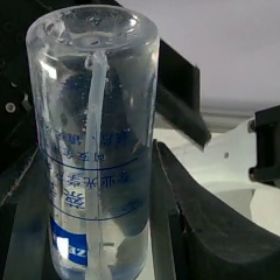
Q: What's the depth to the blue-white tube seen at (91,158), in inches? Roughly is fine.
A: 5 in
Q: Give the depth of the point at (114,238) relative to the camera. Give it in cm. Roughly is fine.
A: 13 cm
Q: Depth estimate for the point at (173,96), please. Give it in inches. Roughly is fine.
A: 6 in
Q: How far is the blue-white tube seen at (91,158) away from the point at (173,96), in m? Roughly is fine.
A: 0.05 m
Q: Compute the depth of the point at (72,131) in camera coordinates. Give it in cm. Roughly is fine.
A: 11 cm
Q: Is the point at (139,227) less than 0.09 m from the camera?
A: no
